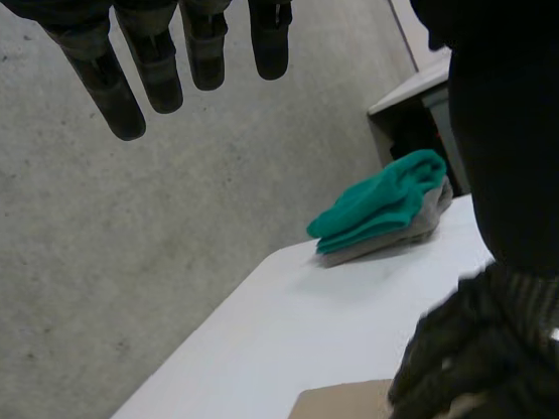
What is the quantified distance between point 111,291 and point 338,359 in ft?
1.35

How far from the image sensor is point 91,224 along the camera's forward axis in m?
0.67

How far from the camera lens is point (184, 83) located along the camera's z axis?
0.93 meters

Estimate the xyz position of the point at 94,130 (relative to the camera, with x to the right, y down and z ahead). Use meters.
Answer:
(-0.335, -0.143, 0.718)

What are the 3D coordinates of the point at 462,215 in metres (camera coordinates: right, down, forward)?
(0.298, 0.009, 0.639)

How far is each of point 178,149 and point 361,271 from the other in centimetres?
47.5

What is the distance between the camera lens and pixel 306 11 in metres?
1.54

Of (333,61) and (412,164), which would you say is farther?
(333,61)

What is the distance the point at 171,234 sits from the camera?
787 millimetres

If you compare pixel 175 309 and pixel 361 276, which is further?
pixel 175 309

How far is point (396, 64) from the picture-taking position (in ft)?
7.42

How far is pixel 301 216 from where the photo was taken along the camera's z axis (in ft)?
3.77

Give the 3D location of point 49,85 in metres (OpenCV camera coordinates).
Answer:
(-0.391, -0.212, 0.677)

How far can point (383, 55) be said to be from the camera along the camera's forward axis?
2.13 meters

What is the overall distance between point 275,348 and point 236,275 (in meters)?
0.36

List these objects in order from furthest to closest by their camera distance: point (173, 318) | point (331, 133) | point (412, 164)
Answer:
point (331, 133) > point (173, 318) > point (412, 164)

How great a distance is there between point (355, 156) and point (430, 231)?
930 mm

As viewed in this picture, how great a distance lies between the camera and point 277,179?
1107mm

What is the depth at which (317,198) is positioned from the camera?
1239 millimetres

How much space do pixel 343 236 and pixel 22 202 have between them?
505 mm

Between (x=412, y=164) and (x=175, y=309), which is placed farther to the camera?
(x=175, y=309)

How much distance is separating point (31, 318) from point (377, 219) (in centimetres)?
53.2

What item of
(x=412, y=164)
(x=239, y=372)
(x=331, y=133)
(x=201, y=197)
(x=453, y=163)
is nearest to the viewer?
(x=239, y=372)
